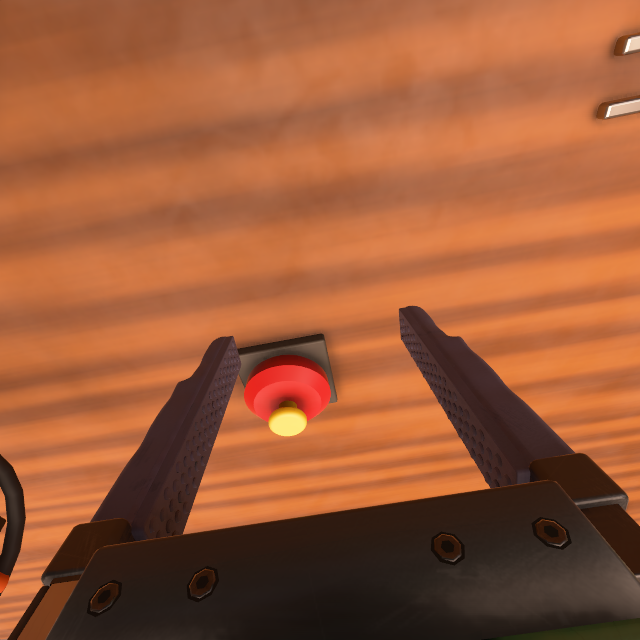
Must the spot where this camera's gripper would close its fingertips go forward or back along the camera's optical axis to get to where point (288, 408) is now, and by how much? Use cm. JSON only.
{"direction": "forward", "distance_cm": 7.2}

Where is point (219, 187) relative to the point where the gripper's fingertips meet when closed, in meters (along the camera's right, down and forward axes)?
(-0.057, -0.085, 0.028)

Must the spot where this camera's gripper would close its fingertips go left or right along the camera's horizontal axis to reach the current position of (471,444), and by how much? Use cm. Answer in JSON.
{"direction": "right", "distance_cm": 4.3}

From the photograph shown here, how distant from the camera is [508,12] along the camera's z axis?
0.524 feet

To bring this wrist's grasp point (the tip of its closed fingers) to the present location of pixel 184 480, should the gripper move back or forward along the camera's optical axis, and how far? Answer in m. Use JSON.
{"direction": "back", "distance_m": 0.074}

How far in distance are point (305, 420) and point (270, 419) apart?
25 mm

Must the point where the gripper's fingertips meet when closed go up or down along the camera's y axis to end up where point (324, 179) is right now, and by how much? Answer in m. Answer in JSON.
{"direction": "up", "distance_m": 0.091}

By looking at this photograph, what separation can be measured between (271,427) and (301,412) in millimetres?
24

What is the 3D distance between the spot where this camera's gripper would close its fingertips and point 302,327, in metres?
0.09

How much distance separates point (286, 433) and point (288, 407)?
0.075 ft

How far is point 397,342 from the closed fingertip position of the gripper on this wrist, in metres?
0.13

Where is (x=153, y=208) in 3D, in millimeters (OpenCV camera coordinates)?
(-99, -66, 200)

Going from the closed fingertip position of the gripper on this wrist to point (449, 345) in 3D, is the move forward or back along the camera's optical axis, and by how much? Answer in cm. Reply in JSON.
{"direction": "back", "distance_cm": 4.6}

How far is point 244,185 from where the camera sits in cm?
19.7

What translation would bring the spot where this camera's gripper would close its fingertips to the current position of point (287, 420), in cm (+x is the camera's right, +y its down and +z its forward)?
(-2.2, 6.3, 7.2)

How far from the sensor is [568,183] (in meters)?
0.21

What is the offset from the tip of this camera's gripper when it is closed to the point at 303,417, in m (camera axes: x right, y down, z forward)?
(-0.011, 0.062, 0.074)

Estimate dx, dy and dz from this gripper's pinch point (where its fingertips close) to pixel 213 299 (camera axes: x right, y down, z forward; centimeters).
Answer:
(-7.5, -2.3, 7.2)

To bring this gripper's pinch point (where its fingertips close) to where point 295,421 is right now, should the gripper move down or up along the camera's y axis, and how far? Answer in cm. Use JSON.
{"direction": "down", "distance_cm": 6.4}

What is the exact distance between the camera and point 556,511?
0.171 ft
